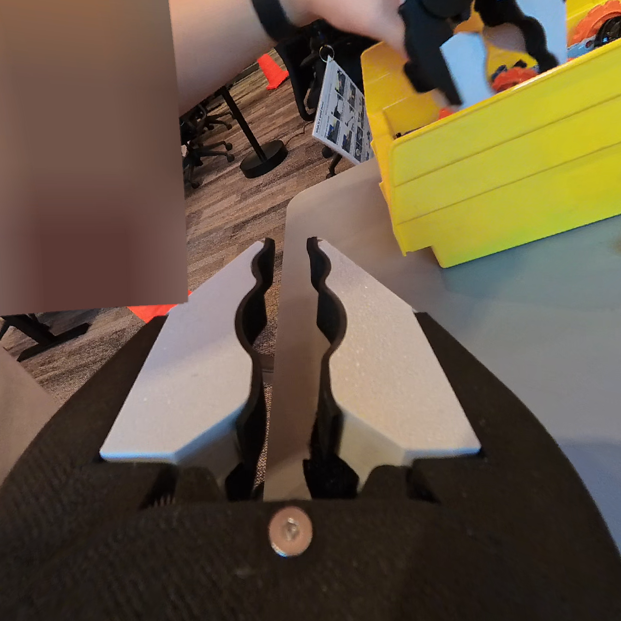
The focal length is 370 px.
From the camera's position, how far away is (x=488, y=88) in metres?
0.233

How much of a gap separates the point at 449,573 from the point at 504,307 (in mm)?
185

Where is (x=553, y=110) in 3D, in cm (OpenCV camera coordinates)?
(10.9, -9.1, 16.3)

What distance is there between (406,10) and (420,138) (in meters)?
0.092

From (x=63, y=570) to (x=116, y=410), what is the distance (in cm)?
2.7

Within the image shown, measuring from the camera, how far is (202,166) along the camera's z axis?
11.123 feet

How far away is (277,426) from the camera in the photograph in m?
0.228

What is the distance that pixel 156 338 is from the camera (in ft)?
0.287

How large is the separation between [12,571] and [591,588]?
0.076 m

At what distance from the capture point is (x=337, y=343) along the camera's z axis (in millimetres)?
100

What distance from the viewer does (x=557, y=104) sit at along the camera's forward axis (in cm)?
16.1

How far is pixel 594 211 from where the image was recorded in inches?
8.24

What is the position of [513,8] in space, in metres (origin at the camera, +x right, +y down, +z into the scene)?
(0.125, -0.188, 0.216)

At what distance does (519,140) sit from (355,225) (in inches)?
6.50

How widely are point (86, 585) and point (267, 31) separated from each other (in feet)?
1.141

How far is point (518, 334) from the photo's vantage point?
7.74 inches

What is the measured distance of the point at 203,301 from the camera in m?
0.099

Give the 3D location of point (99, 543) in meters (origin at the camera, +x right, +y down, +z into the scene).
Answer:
(-0.028, 0.030, 0.052)
